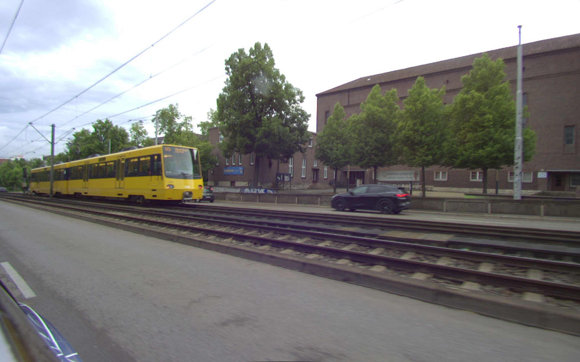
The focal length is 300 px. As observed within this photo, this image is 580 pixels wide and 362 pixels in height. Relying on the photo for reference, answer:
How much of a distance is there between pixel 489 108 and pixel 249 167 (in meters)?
25.7

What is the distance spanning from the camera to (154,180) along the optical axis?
55.1ft

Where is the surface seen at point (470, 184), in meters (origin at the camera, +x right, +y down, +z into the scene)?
(24.64, 0.60, 40.14)

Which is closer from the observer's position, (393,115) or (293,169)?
(393,115)

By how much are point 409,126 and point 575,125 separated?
23.6 meters

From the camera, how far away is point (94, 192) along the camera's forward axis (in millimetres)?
23290

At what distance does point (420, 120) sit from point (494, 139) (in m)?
6.24

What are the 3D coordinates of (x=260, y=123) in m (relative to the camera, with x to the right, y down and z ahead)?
(-2.45, -5.45, 29.75)

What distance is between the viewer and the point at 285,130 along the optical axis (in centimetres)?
2879

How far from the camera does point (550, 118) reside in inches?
1386

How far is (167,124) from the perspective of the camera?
50273mm

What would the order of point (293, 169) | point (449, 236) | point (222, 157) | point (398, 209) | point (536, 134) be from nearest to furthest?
1. point (449, 236)
2. point (398, 209)
3. point (536, 134)
4. point (222, 157)
5. point (293, 169)

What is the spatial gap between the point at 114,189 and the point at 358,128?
70.3 feet

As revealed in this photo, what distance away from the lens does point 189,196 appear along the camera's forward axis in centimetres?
1585

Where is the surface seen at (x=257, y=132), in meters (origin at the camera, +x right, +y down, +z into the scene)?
(-2.81, -4.60, 29.77)

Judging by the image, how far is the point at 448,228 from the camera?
8990mm

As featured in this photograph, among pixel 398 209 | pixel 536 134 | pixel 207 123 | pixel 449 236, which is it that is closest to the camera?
pixel 449 236

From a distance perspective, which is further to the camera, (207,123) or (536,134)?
(207,123)

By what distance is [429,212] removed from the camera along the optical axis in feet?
56.3

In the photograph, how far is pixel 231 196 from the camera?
28626mm

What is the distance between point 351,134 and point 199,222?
895 inches

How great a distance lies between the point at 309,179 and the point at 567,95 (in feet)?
105

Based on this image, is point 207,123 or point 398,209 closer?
point 398,209
